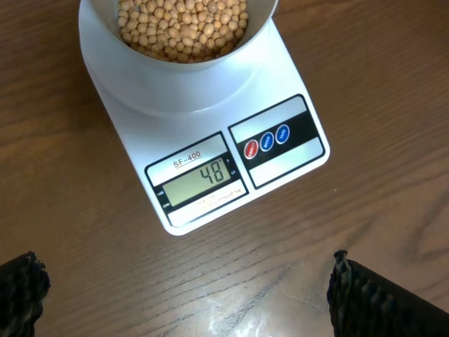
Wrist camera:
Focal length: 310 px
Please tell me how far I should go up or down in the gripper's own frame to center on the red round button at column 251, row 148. down 2.0 centimetres
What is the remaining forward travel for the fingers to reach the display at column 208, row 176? 14.3 centimetres
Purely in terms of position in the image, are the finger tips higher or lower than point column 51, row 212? lower
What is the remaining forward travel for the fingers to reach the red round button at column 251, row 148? 15.5 centimetres
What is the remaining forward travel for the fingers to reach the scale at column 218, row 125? 15.9 centimetres
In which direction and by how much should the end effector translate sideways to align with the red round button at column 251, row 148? right 4.9 centimetres
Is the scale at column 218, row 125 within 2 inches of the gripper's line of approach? yep
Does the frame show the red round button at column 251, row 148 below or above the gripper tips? above
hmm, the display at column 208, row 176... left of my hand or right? right
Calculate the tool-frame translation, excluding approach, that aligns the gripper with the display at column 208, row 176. right 1.4 centimetres and down 3.9 centimetres
